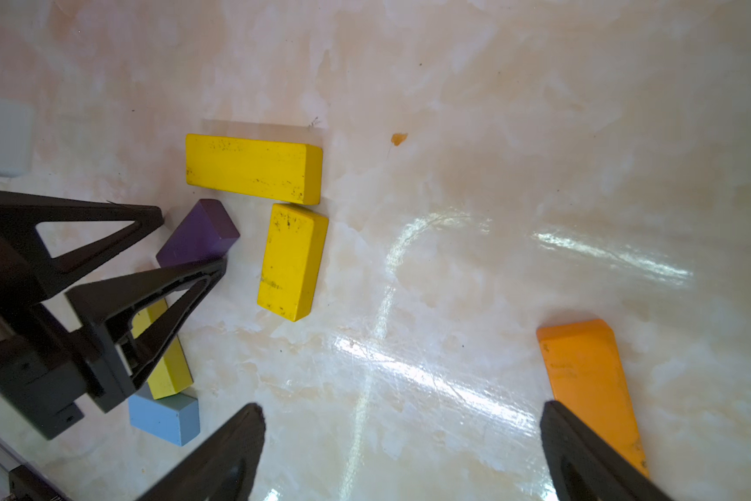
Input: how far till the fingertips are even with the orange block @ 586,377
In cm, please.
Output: ~2.8cm
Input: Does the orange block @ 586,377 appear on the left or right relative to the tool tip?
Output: right
